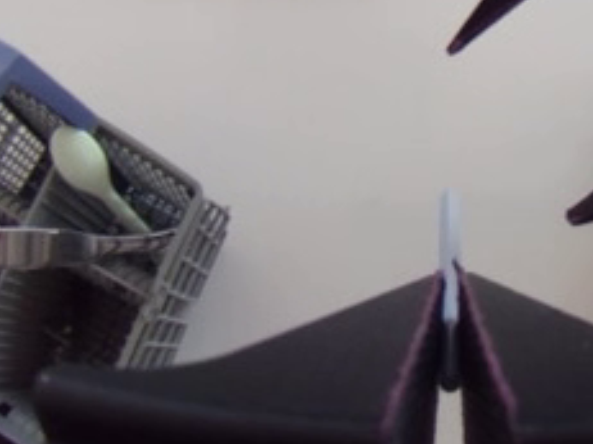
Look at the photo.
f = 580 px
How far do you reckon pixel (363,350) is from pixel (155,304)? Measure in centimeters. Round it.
The distance is about 21 centimeters.
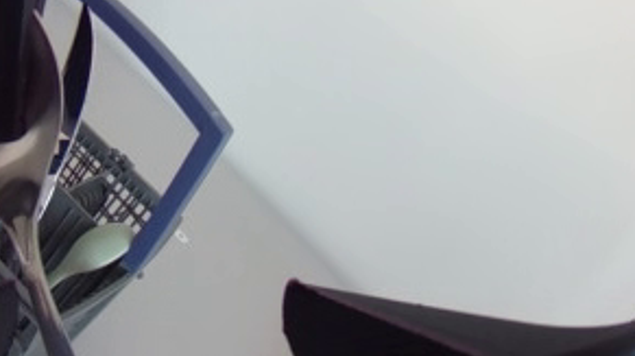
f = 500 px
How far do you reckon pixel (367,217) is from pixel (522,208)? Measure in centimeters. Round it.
The distance is about 25 centimeters.
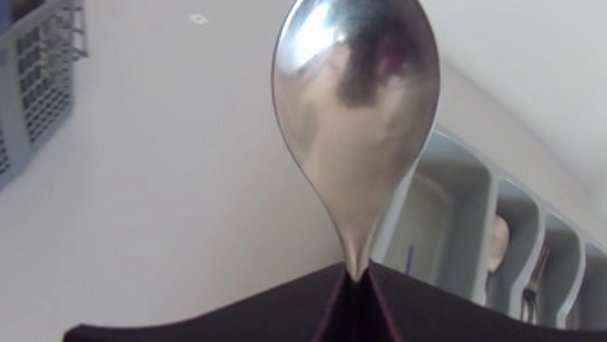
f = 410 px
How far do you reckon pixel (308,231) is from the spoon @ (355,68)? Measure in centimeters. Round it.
The distance is about 23 centimeters.
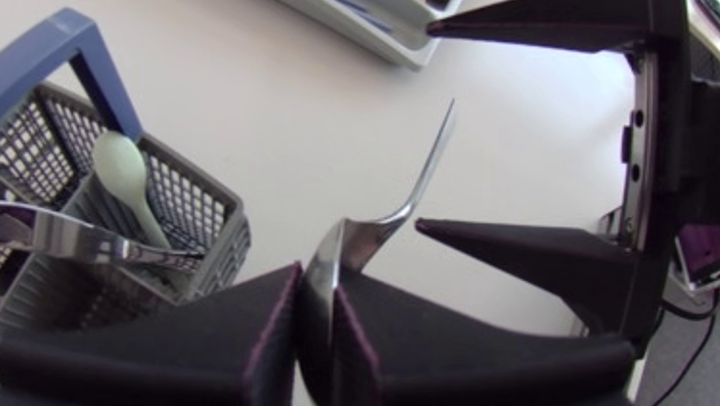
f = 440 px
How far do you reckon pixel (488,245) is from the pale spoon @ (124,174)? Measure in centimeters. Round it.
The distance is about 16 centimeters.
